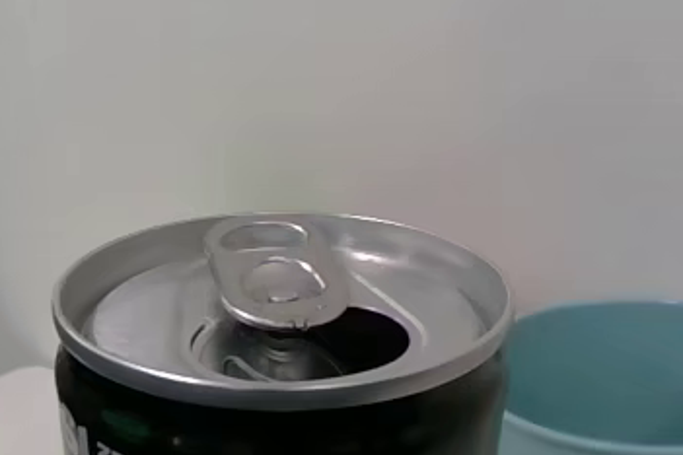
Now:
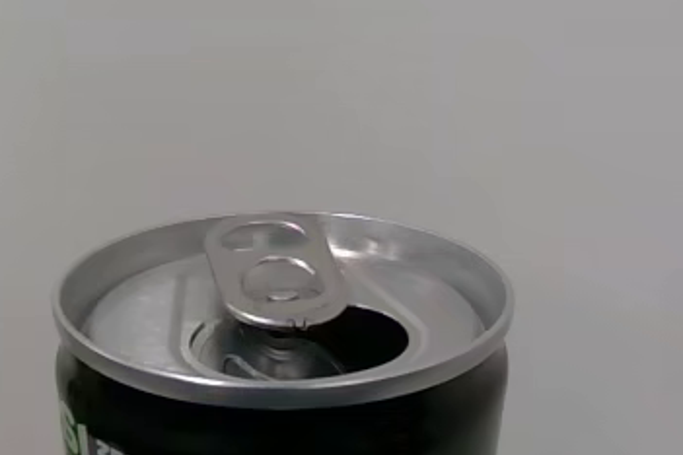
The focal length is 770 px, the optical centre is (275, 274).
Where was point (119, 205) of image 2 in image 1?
[537, 52]
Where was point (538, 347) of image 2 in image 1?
out of view
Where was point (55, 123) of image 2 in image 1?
[502, 4]
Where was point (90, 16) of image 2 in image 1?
out of view
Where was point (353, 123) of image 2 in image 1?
out of view
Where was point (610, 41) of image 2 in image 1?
out of view
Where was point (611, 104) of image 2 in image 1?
out of view
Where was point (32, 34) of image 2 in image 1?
out of view
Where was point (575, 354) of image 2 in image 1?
out of view
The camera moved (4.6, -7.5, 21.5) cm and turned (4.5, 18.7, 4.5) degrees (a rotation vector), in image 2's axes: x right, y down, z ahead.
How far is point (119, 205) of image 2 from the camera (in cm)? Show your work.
Match in image 1: (537, 52)
Lens distortion: small
Corrected for the turn = (537, 52) rotated by (-4.5, -18.7, -4.5) degrees = (260, 117)
Disparity in x = 260 - 119 = 141 px
Pixels from centre = 260 - 275 = -15 px
Depth = (focal length * move right - pixels from centre * move ahead) / disparity = (770 * 4.6 - (-15) * 21.5) / 141 = (3542 - (-322.5)) / 141 = 3864.5 / 141 = 27.4 cm
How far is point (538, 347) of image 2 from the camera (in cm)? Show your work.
Match in image 1: out of view, so can't triangulate
Estimated depth ~ 22.3 cm
